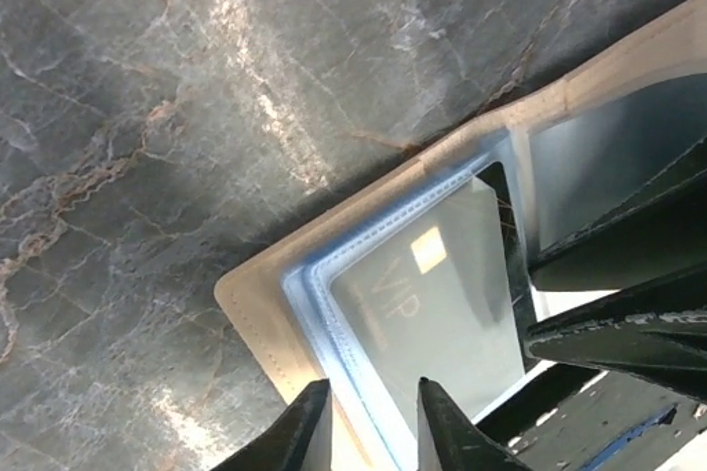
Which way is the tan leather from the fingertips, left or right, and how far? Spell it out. Right three inches
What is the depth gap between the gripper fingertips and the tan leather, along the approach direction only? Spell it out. Four inches
